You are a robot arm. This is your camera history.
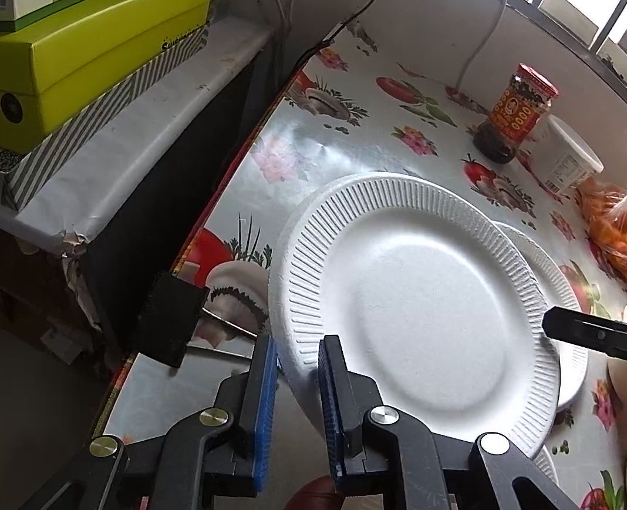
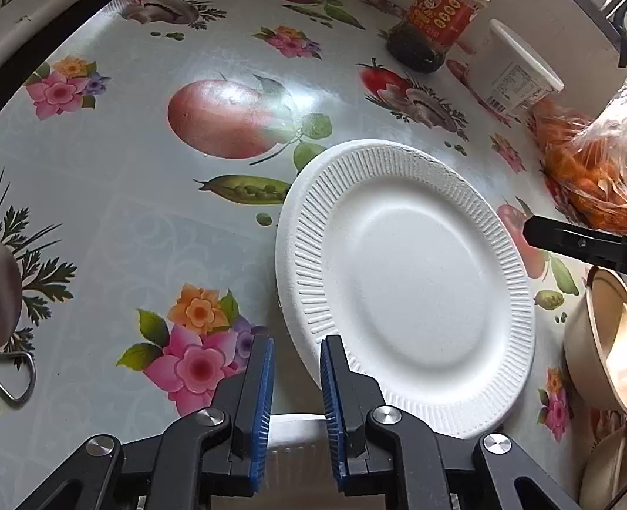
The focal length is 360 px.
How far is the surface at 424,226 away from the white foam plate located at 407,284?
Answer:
Roughly 4.2 centimetres in a straight line.
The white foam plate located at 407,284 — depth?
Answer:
It's 19.5 centimetres away.
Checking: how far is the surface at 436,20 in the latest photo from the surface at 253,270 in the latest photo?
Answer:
My estimate is 30.2 centimetres.
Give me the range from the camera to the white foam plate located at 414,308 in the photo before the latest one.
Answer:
About 16.9 centimetres.
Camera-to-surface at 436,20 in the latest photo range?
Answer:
28.2 centimetres.
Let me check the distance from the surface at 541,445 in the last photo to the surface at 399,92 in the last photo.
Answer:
I get 30.6 centimetres.
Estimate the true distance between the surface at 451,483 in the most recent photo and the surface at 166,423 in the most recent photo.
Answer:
Around 10.4 centimetres, point to point.
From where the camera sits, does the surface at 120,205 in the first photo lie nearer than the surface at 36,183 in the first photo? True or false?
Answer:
false
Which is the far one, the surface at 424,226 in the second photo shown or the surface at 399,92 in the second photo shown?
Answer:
The surface at 399,92 in the second photo shown sits farther back.
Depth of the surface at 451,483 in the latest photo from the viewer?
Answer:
I'd say 6.6 centimetres.
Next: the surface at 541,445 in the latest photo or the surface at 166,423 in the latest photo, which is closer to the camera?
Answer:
The surface at 166,423 in the latest photo is nearer the lens.
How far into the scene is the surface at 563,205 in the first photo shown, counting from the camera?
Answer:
I'd estimate 46.7 centimetres.
